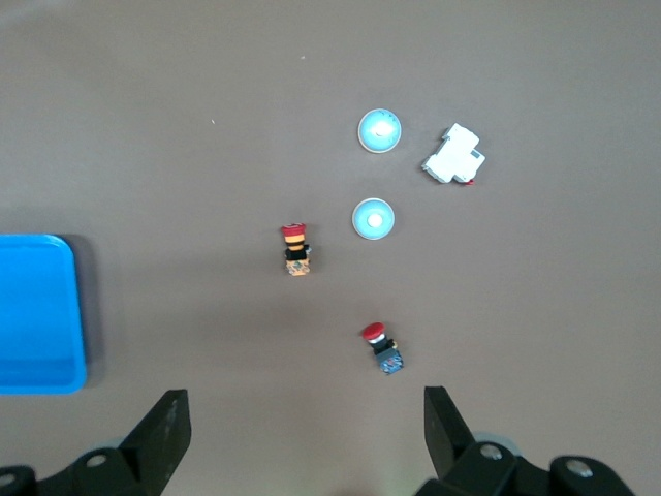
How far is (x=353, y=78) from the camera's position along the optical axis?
59.9 cm

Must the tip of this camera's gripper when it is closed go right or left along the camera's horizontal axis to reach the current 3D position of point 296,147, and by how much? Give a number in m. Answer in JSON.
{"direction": "left", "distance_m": 0.045}

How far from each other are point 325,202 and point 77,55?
0.439 m

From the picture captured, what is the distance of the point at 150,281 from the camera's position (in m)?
0.653

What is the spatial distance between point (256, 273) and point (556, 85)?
1.771ft

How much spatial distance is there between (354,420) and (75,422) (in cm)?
48.9

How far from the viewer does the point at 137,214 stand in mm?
637

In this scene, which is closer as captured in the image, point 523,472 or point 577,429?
point 523,472

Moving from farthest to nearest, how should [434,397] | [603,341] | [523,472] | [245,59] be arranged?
[603,341], [245,59], [434,397], [523,472]

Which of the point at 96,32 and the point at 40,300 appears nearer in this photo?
the point at 96,32

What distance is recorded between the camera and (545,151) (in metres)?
0.605

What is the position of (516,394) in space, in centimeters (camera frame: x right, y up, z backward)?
(30.8, -24.2, -66.4)

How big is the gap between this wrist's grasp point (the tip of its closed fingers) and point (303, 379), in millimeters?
532

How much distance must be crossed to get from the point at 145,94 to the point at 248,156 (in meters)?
0.184

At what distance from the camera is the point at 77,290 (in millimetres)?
653

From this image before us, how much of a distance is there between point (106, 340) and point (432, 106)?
25.62 inches

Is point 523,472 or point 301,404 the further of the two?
point 301,404

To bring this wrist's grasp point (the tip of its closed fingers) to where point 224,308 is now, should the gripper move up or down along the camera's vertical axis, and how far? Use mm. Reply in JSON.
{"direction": "down", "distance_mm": 37}

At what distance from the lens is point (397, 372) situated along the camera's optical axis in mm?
664

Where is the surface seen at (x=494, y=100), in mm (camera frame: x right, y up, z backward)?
(242, 224, -596)

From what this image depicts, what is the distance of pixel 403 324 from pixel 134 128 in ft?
1.726

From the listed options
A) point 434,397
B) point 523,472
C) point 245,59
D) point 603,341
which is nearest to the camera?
point 523,472

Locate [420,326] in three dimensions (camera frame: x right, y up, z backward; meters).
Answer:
(0.143, -0.124, -0.651)

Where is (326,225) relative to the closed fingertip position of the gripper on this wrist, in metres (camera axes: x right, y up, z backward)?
(0.001, 0.097, -0.469)

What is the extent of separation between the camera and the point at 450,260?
2.082 feet

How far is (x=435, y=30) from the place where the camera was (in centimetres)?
58.5

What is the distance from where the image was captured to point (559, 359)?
653mm
